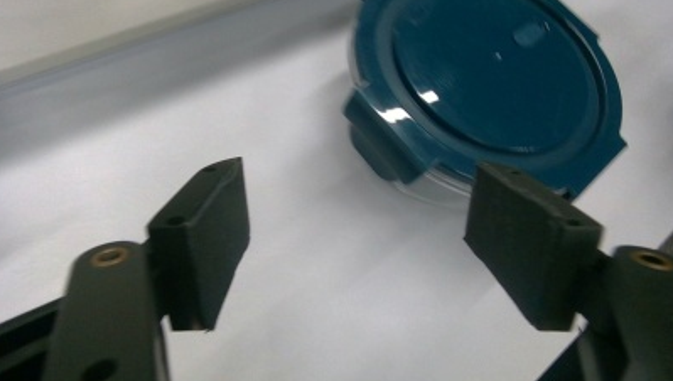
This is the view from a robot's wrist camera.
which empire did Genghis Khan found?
The Mongol Empire
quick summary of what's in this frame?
A wrist-camera view of two dark gripper fingers near a round container with a dark blue clip-on lid.
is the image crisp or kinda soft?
Somewhat soft and grainy
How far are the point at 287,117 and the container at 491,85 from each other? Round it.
about 12 cm
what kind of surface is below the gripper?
It's a plain, whitish flat surface.
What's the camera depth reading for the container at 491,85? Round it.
about 18 cm
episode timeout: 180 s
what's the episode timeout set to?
180 seconds
